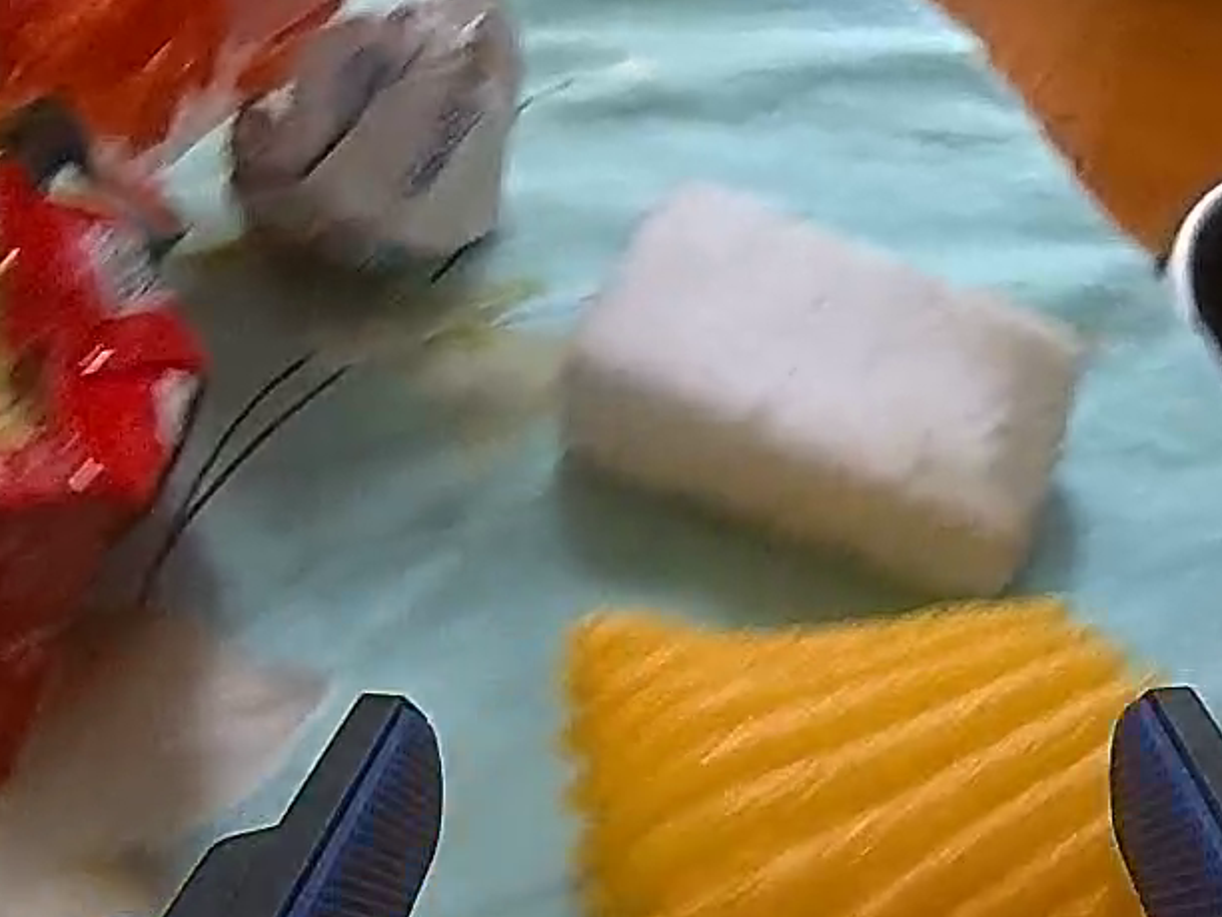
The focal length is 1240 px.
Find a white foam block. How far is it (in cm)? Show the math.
Pixel: (817, 384)
Opposite edges: (587, 303), (1056, 474)
Size in pixels = √((1056 - 587)² + (474 - 303)²) = 499 px
Actual size ≈ 8.0 cm
Distance = focal length × actual size / size in pixels = 1240 × 8.0 / 499 = 19.9 cm
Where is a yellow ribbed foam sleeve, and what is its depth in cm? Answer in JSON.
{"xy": [857, 884], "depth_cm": 12.8}
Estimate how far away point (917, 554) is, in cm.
19.4
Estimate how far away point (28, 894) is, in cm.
14.0
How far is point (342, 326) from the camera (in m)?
0.227
